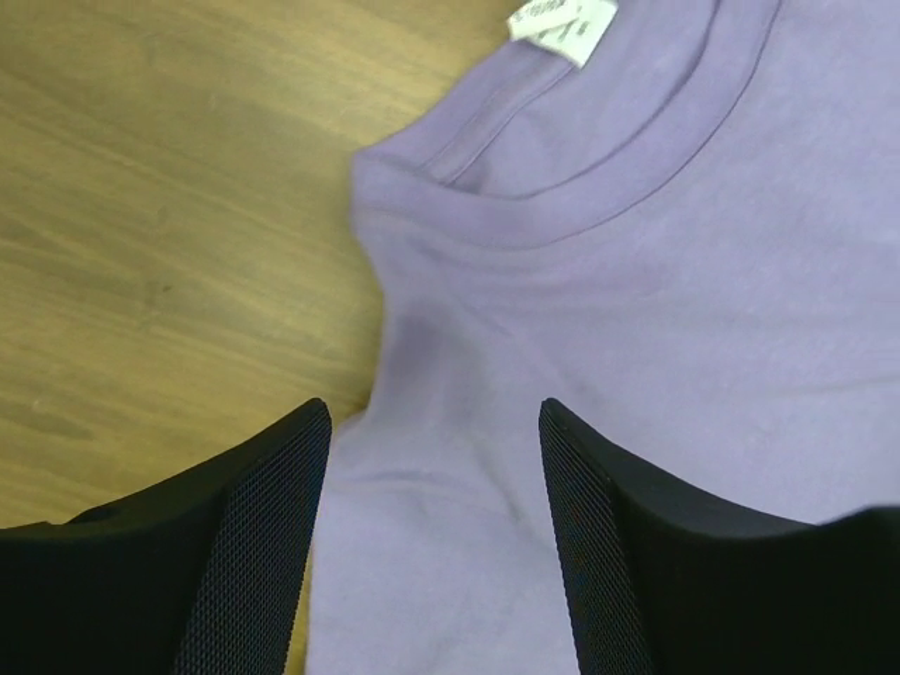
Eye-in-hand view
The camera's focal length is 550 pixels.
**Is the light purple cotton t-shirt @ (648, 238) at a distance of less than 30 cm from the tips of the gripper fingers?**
Yes

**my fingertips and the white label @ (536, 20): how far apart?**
Measured from the fingertips, the white label @ (536, 20) is 14 cm away.

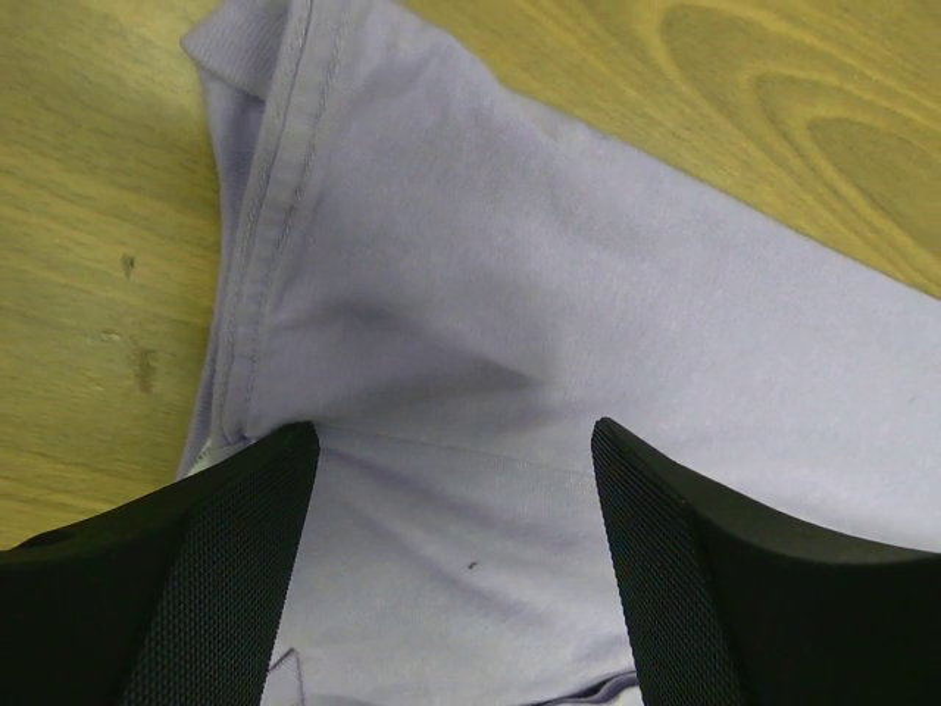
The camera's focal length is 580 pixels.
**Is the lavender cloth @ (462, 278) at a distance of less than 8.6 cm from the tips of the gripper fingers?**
Yes

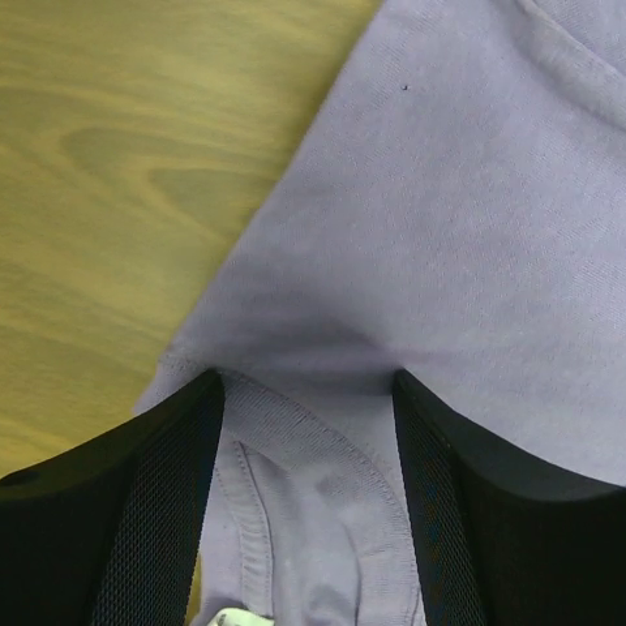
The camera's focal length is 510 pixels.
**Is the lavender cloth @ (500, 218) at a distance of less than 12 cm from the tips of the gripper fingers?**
Yes

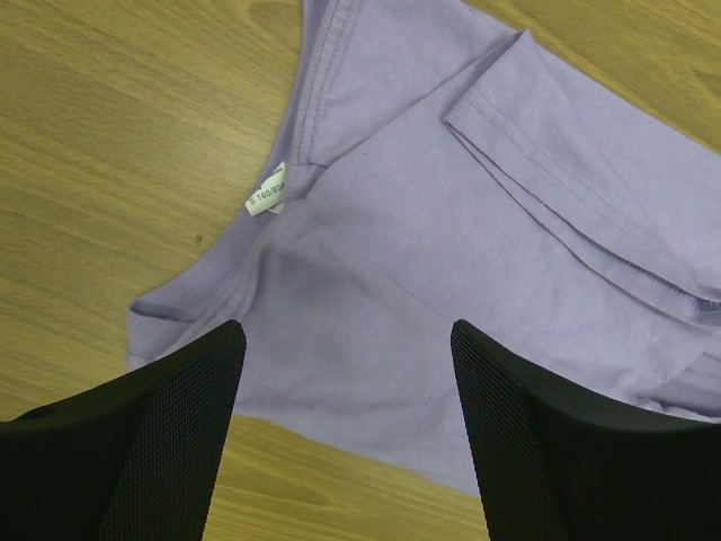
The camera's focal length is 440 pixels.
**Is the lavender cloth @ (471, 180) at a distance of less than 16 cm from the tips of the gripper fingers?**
Yes

